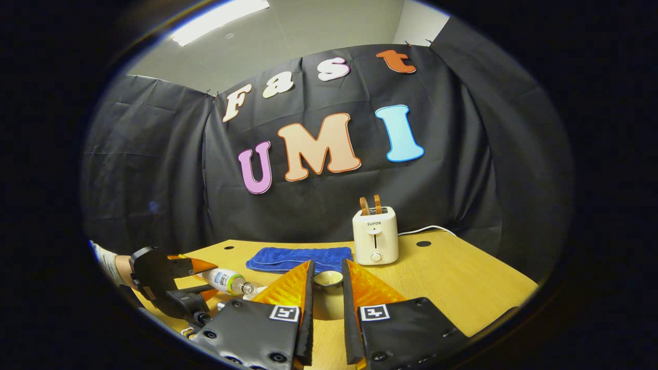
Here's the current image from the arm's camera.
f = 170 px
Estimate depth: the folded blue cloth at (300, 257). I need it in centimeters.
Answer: 46.3 cm
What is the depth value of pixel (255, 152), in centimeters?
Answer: 90.6 cm
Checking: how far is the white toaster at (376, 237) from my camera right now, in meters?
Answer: 0.411 m
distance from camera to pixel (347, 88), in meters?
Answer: 0.789 m
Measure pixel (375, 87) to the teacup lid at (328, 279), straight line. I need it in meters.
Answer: 0.964 m
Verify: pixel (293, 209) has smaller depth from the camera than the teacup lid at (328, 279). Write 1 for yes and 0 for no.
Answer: 0
